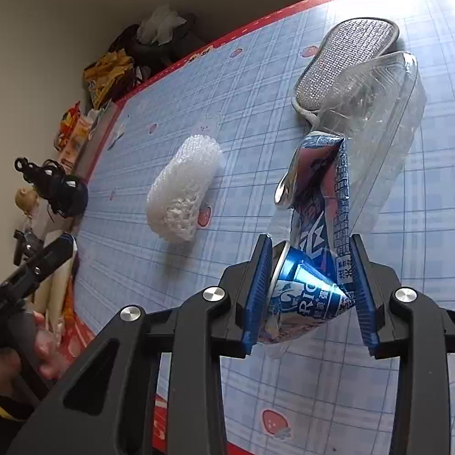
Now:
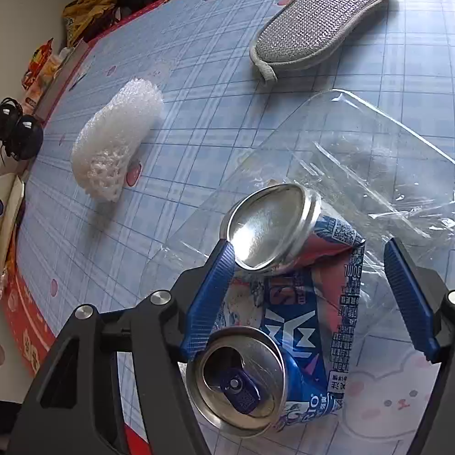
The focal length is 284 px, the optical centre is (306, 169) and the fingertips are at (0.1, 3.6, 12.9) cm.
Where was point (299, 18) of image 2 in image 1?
[327, 70]
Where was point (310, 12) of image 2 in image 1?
[335, 63]
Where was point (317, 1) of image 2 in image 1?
[339, 52]
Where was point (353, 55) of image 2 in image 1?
[377, 96]
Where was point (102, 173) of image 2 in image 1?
[179, 217]
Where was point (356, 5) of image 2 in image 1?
[371, 52]
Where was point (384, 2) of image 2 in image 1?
[392, 45]
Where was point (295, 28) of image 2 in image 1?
[327, 79]
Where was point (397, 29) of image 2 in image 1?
[406, 67]
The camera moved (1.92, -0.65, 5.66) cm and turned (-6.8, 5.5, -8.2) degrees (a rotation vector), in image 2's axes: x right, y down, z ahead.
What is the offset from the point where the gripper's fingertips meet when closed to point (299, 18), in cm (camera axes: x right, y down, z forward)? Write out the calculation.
Same point in image 1: (327, 70)
Lens distortion: too large to triangulate
Estimated depth: about 22.6 cm
Right of the camera: about -0.6 cm
Down from the camera: about -13.3 cm
From the fingertips = (right, down, depth) - fingertips = (-0.6, -13.3, 22.6) - (0.1, 3.6, 12.9) = (-0.7, -16.9, 9.7) cm
Is that point where the fingertips would close? no
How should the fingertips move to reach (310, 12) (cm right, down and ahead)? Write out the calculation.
Same point in image 1: (335, 63)
Lens distortion: too large to triangulate
Estimated depth: about 22.6 cm
Right of the camera: about 0.3 cm
Down from the camera: about -14.0 cm
From the fingertips = (right, down, depth) - fingertips = (0.3, -14.0, 22.6) - (0.1, 3.6, 12.9) = (0.2, -17.6, 9.7) cm
Is that point where the fingertips would close? no
